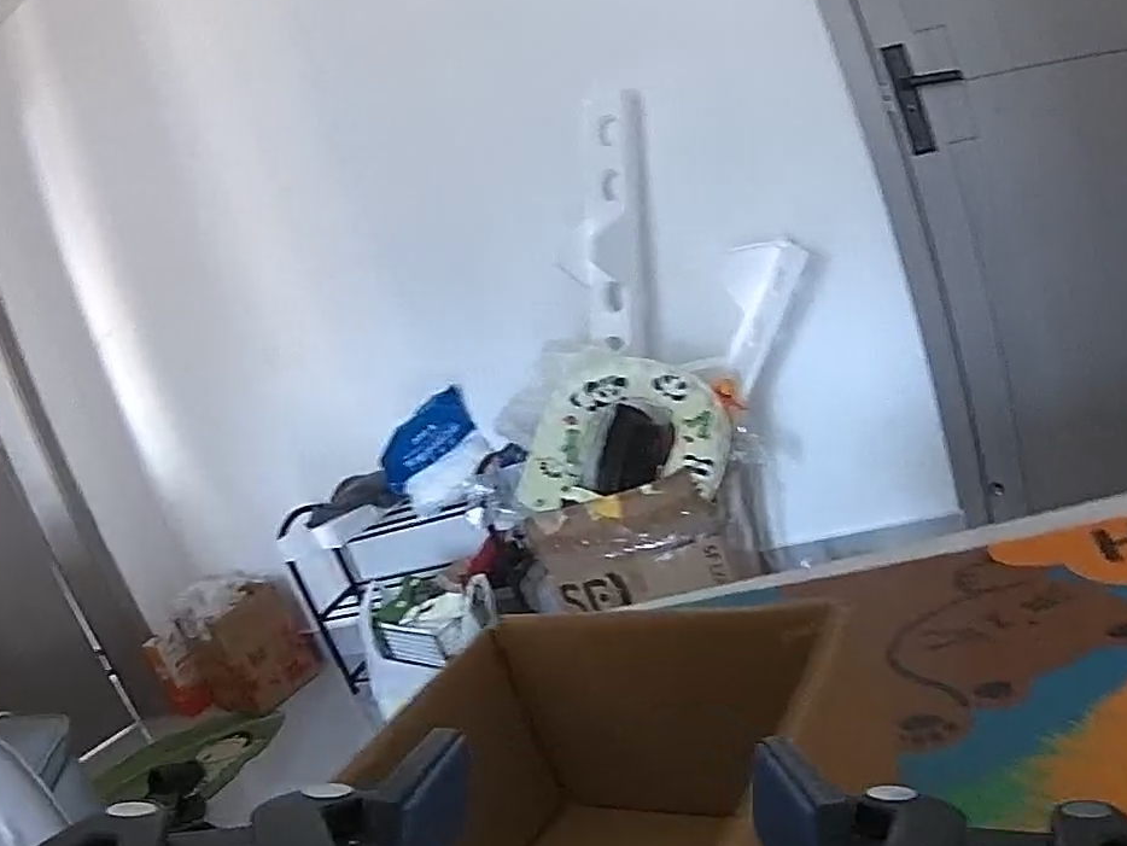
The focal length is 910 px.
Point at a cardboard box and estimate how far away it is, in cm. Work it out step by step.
Pixel: (643, 543)
Opposite edges: (543, 565), (726, 523)
Apparent size = sqrt((726 - 543)^2 + (565 - 523)^2) = 188 px
Real size ≈ 38.1 cm
Depth = focal length * real size / apparent size = 910 * 38.1 / 188 = 184.4 cm
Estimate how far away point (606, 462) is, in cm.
173.9
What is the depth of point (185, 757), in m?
2.25
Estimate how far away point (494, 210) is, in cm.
187.2
